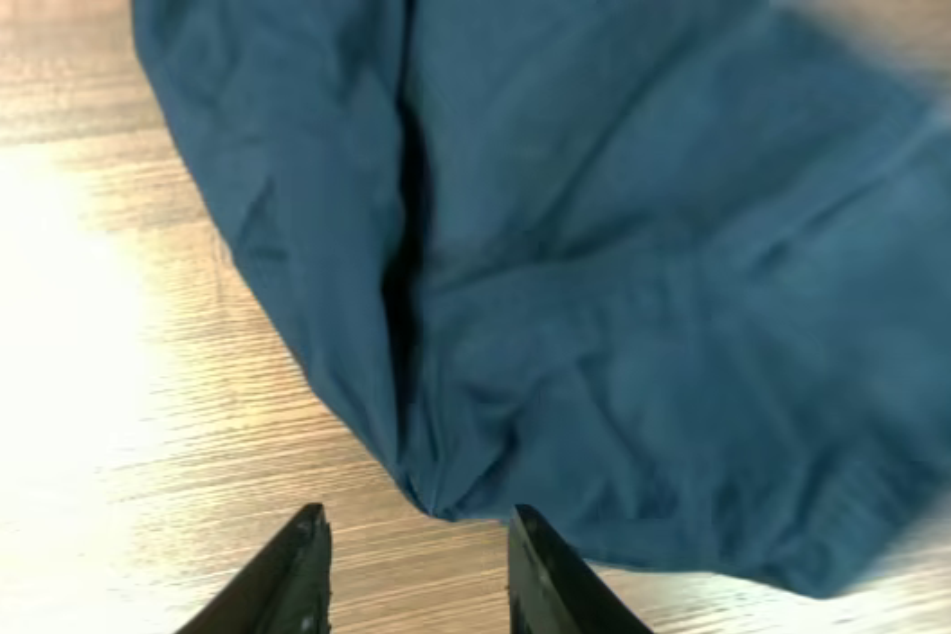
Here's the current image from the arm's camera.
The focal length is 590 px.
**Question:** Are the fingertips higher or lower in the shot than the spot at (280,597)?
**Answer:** The fingertips are higher in the shot.

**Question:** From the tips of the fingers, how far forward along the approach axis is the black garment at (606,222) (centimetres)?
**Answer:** About 19.7 cm along the axis.

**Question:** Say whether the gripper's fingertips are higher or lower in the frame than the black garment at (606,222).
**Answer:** In the frame, the gripper's fingertips appear lower than the black garment at (606,222).

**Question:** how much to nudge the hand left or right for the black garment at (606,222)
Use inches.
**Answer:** Just about 3.4 in right.

